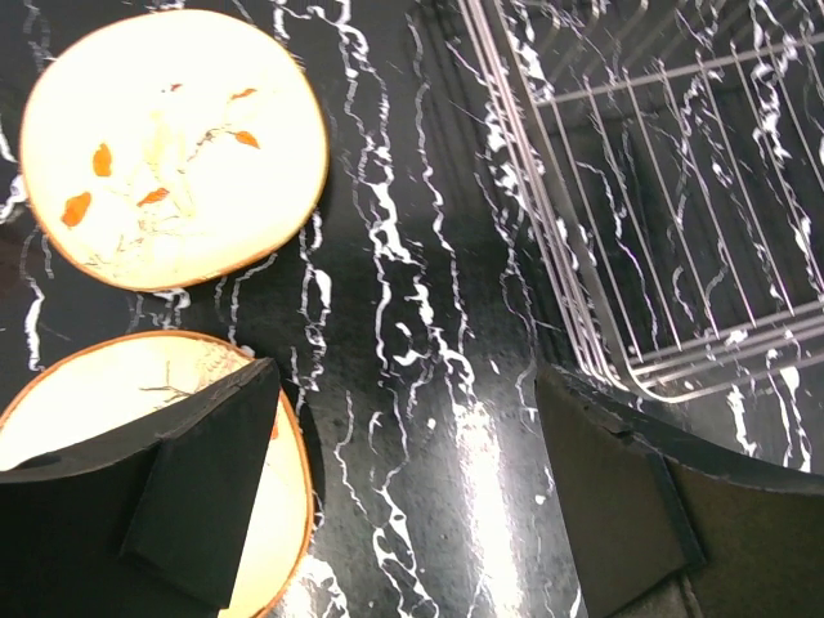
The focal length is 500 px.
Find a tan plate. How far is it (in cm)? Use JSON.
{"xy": [175, 147], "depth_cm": 35.4}
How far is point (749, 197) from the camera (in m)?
0.39
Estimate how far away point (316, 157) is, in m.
0.34
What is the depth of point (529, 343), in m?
0.36
